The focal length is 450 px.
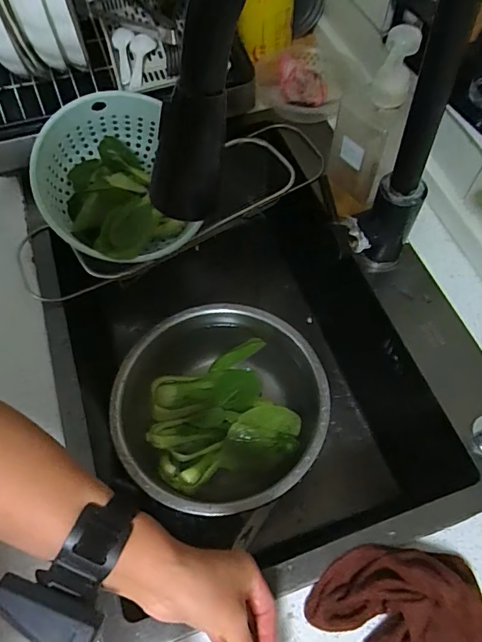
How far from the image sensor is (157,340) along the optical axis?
639mm

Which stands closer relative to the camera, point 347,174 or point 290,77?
point 347,174

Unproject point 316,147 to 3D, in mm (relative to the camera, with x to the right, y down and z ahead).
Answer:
(116, -267, 696)

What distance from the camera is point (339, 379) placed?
70.1cm

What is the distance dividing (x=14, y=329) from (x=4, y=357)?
0.114ft

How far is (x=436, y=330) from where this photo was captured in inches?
20.25

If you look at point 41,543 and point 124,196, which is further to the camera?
point 124,196

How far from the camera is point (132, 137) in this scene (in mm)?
614

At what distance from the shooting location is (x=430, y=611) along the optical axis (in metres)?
0.367

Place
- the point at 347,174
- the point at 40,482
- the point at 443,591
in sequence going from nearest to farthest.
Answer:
the point at 40,482
the point at 443,591
the point at 347,174

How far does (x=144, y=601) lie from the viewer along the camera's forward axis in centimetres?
31.3

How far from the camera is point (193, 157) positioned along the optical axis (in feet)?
1.051

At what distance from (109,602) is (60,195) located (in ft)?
1.544

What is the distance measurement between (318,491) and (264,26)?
703mm

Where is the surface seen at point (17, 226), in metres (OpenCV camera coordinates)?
(-0.299, -0.127, 0.607)

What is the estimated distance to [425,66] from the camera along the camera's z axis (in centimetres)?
34.8

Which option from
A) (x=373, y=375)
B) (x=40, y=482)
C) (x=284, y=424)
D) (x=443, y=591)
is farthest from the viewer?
(x=373, y=375)

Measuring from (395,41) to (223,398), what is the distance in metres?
0.445

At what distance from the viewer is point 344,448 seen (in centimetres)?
65.2

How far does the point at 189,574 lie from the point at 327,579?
0.153 meters

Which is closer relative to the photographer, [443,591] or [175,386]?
[443,591]

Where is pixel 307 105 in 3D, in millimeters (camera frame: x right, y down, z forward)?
(101, -324, 682)

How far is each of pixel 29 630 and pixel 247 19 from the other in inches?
30.83
